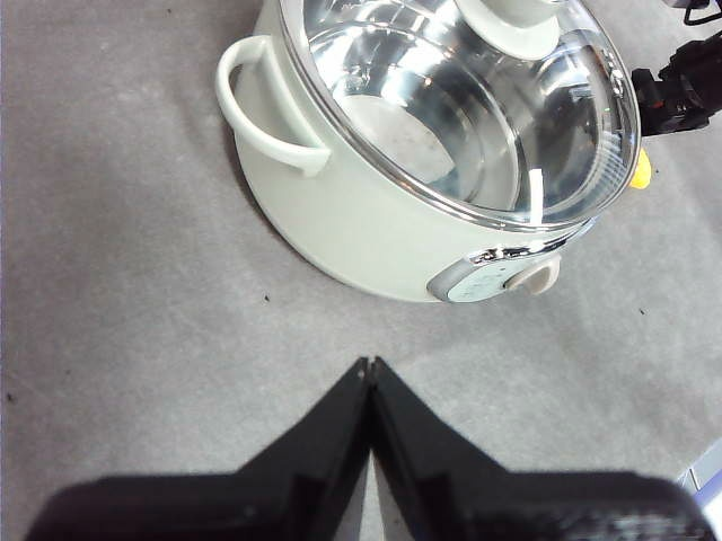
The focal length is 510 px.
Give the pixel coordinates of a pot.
340,225
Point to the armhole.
no armhole visible
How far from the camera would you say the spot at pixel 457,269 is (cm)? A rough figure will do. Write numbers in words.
thirty centimetres
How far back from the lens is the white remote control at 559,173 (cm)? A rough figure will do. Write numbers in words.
white remote control not visible
